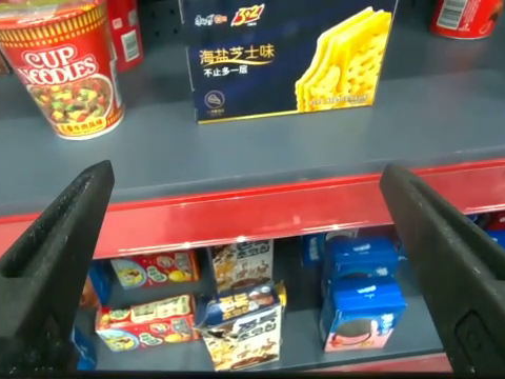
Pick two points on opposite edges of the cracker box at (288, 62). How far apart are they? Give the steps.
Actual size ≈ 16.1 cm
Edges: (188, 62), (382, 62)
Size in the image = 382 - 188 = 194 px
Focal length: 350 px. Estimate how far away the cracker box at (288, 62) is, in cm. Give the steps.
Depth = focal length * actual size / size in the image = 350 * 16.1 / 194 = 29.0 cm
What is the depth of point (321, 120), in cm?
30.0
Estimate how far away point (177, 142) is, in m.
0.287
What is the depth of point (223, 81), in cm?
28.2
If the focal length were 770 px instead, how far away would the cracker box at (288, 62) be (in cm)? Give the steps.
Depth = focal length * actual size / size in the image = 770 * 16.1 / 194 = 63.9 cm
